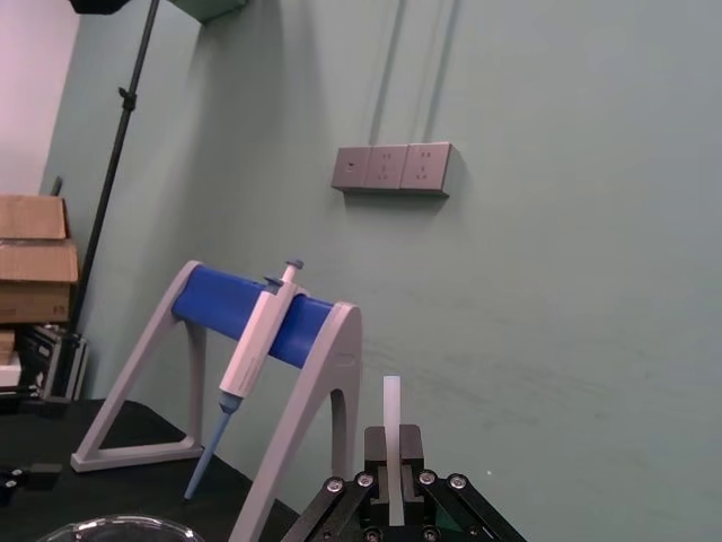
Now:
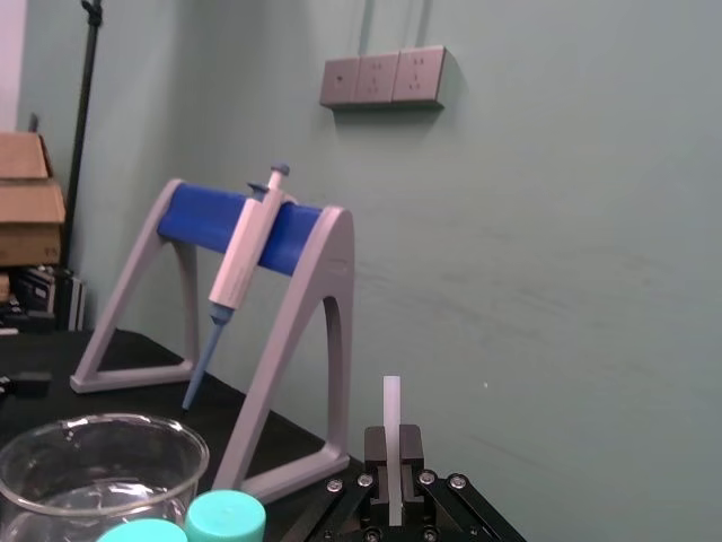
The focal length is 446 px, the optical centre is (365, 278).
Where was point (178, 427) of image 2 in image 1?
[189, 534]
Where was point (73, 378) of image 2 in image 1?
[75, 456]
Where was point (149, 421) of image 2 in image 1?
[159, 524]
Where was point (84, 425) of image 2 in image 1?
[94, 527]
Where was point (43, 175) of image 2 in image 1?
[61, 236]
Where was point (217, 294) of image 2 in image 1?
[227, 383]
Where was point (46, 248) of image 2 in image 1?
[55, 307]
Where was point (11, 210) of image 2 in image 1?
[27, 269]
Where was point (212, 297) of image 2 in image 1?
[222, 386]
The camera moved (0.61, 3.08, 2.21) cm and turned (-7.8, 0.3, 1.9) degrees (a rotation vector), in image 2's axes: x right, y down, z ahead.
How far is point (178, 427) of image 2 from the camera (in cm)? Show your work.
Same point in image 1: (189, 534)
Lens distortion: small
With the camera's turn undone = (189, 534) rotated by (7.8, -0.3, -1.9) degrees = (205, 464)
Disparity in y = 464 - 427 = 37 px
Pixels from centre = 464 - 278 = 186 px
Depth = (focal length × move down - pixels from centre × move ahead) / disparity = (446 × 3.08 - 186 × 2.21) / 37 = (1373.68 - 411.06) / 37 = 962.62 / 37 = 26.0 cm
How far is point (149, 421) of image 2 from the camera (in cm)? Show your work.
Same point in image 1: (159, 524)
Lens distortion: small
With the camera's turn undone = (159, 524) rotated by (7.8, -0.3, -1.9) degrees = (176, 457)
Disparity in y = 457 - 421 = 36 px
Pixels from centre = 457 - 278 = 179 px
Depth = (focal length × move down - pixels from centre × move ahead) / disparity = (446 × 3.08 - 179 × 2.21) / 36 = (1373.68 - 395.59) / 36 = 978.09 / 36 = 27.2 cm
